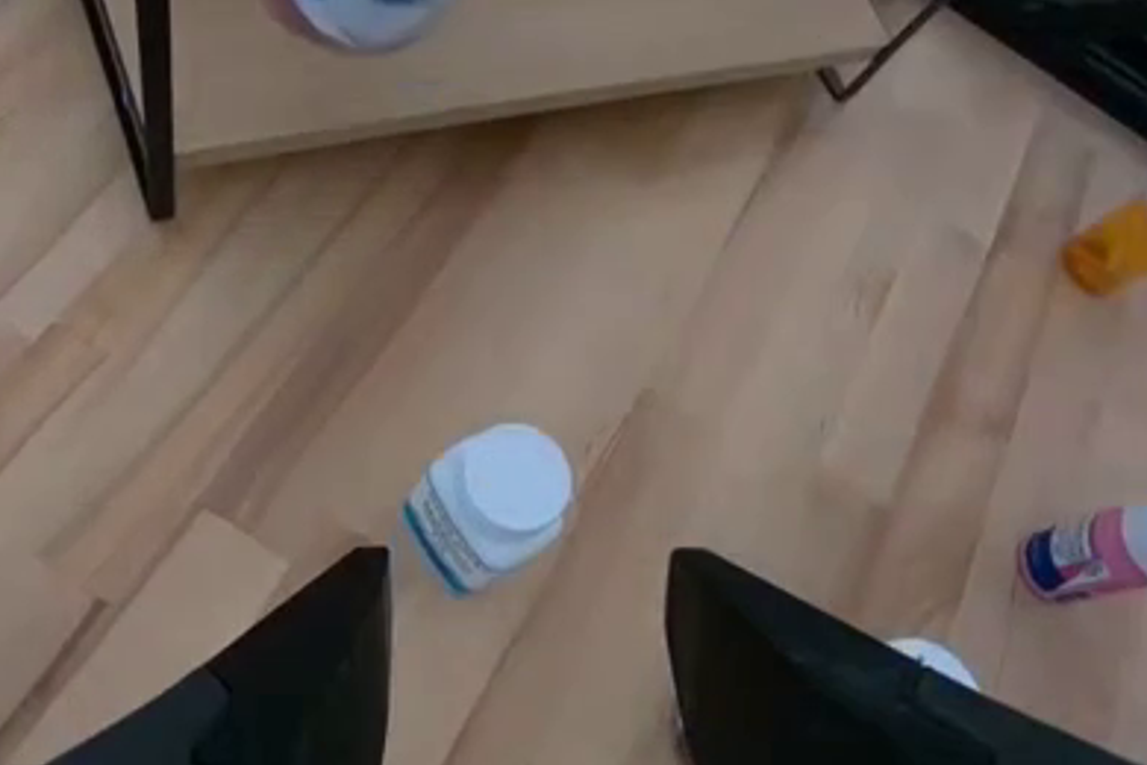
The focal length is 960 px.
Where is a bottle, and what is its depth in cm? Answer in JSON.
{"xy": [486, 507], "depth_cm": 32.5}
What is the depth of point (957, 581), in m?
0.463
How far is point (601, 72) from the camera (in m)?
0.454
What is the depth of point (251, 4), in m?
0.415
